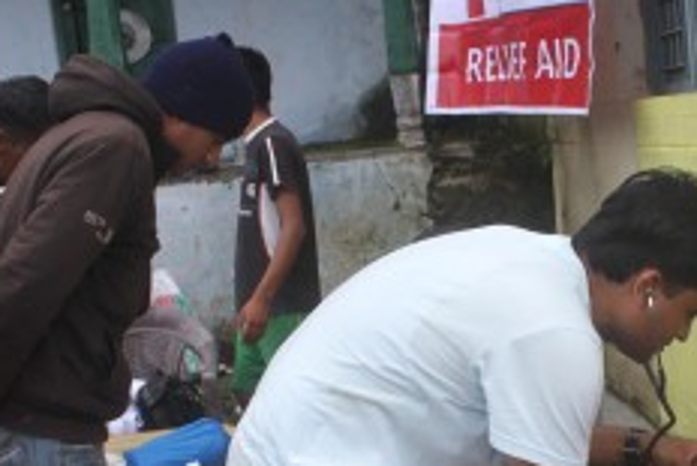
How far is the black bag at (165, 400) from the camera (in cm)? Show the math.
Endpoints: (132, 404), (204, 404)
True size ~ 27.5 cm
Size in pixels = 204 - 132 = 72 px
Focal length ~ 1230 px
Depth = focal length * true size / size in pixels = 1230 * 27.5 / 72 = 469.8 cm
